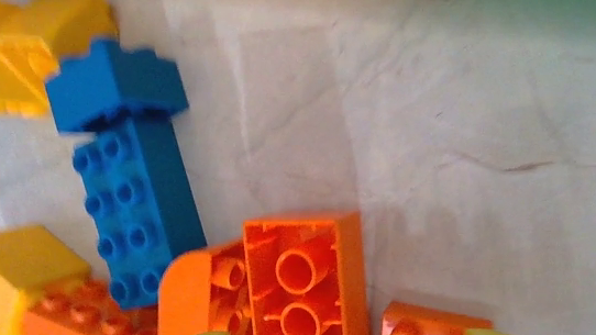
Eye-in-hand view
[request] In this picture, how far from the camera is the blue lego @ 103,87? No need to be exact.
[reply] 14 cm from the camera.
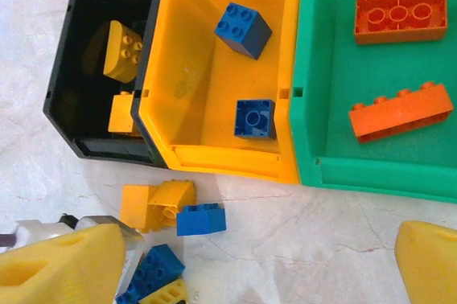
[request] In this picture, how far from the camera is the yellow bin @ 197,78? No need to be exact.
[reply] 30 cm from the camera.
